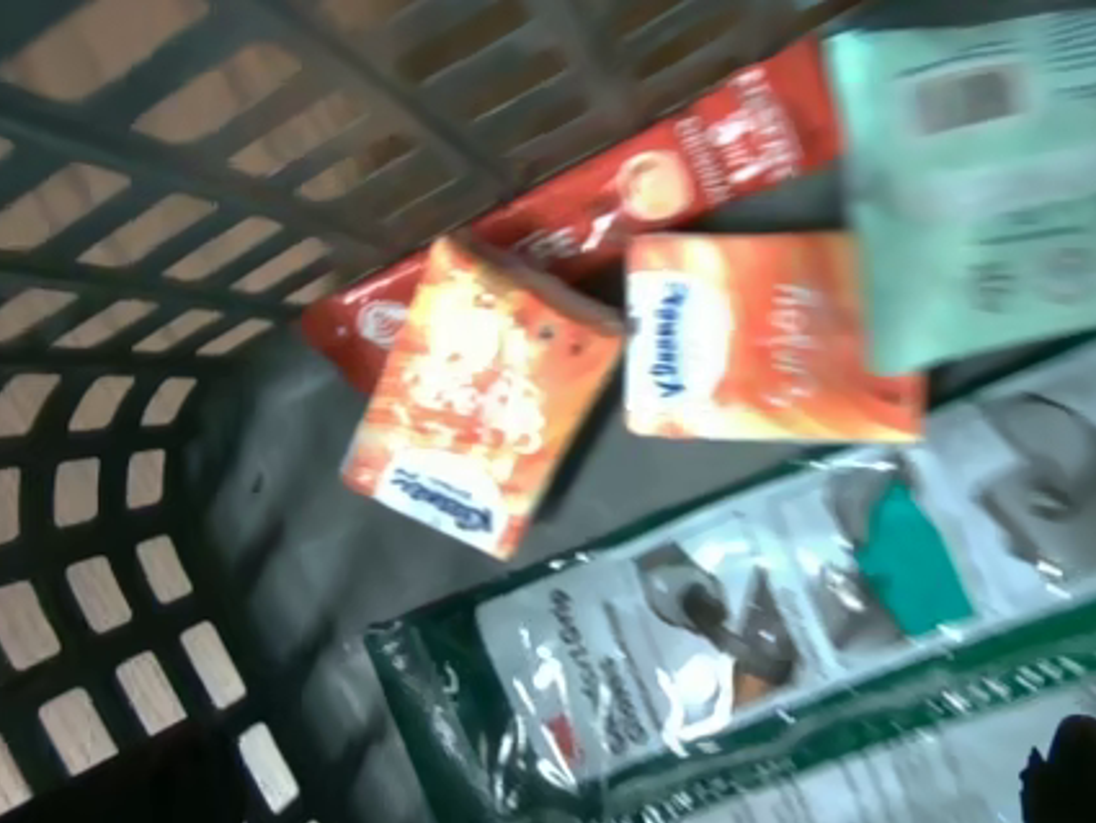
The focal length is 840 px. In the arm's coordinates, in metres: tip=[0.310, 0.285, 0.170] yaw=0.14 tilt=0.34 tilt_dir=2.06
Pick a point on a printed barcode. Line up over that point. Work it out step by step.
Printed barcode: pixel (968, 99)
Where the gripper would land: (693, 513)
Gap right in the image ≈ 0.066 m
Gap up in the image ≈ 0.108 m
Image right, in the arm's axes = (cos(yaw), sin(yaw)) = (cos(0.14), sin(0.14)) = (0.990, 0.140)
Image up, in the arm's axes = (-sin(yaw), cos(yaw)) = (-0.140, 0.990)
Move = gap right × image right + gap up × image up = 0.066 × (0.990, 0.140) + 0.108 × (-0.140, 0.990) = (0.050, 0.116) m
Goal = tip + move = (0.310, 0.285) + (0.050, 0.116) = (0.360, 0.401) m
Length of the move = √(0.050² + 0.116²) = 0.126 m
Lined up to begin with (within 0.02 m)? 0.126 ≥ 0.02, so no
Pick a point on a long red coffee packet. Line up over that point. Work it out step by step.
Long red coffee packet: pixel (749, 138)
Where the gripper would land: (693, 513)
Gap right in the image ≈ 0.013 m
Gap up in the image ≈ 0.102 m
Image right, in the arm's axes = (cos(yaw), sin(yaw)) = (cos(0.14), sin(0.14)) = (0.990, 0.140)
Image up, in the arm's axes = (-sin(yaw), cos(yaw)) = (-0.140, 0.990)
Move = gap right × image right + gap up × image up = 0.013 × (0.990, 0.140) + 0.102 × (-0.140, 0.990) = (-0.001, 0.103) m
Goal = tip + move = (0.310, 0.285) + (-0.001, 0.103) = (0.309, 0.388) m
Length of the move = √((-0.001)² + 0.103²) = 0.103 m
Lined up to begin with (within 0.02 m)? 0.103 ≥ 0.02, so no
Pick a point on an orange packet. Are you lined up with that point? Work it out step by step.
Orange packet: pixel (743, 352)
Where the gripper would land: (693, 513)
Gap right in the image ≈ 0.014 m
Gap up in the image ≈ 0.047 m
Image right, in the arm's axes = (cos(yaw), sin(yaw)) = (cos(0.14), sin(0.14)) = (0.990, 0.140)
Image up, in the arm's axes = (-sin(yaw), cos(yaw)) = (-0.140, 0.990)
Move = gap right × image right + gap up × image up = 0.014 × (0.990, 0.140) + 0.047 × (-0.140, 0.990) = (0.007, 0.048) m
Goal = tip + move = (0.310, 0.285) + (0.007, 0.048) = (0.317, 0.333) m
Length of the move = √(0.007² + 0.048²) = 0.049 m
Lined up (within 0.02 m)? 0.049 ≥ 0.02, so no
